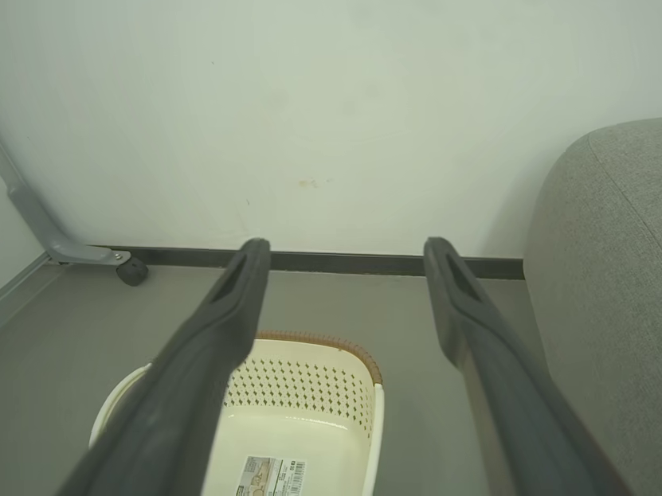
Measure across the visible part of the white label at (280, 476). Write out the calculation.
Actual span ≈ 8.4 cm
Edge pixels: (241, 476), (303, 476)
Apparent span = 303 - 241 = 62 px
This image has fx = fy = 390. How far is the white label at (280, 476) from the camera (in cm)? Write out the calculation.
Distance from the camera = focal length × actual span / apparent span = 390 × 8.4 / 62 = 52.8 cm
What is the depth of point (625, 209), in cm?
34.8
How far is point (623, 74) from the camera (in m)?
0.497
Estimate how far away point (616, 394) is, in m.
0.294
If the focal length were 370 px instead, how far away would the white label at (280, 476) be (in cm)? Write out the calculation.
Distance from the camera = focal length × actual span / apparent span = 370 × 8.4 / 62 = 50.1 cm
